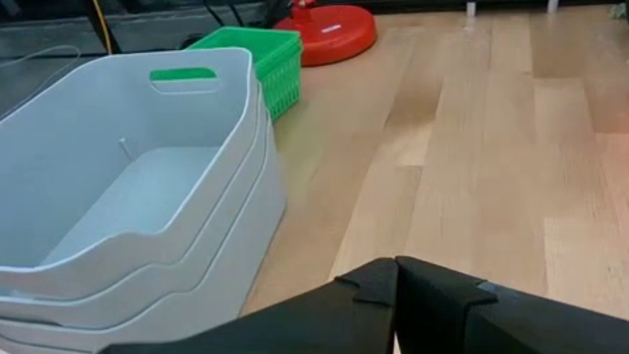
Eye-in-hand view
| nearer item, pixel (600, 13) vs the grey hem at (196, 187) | not in view |
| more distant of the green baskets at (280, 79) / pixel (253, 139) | the green baskets at (280, 79) |
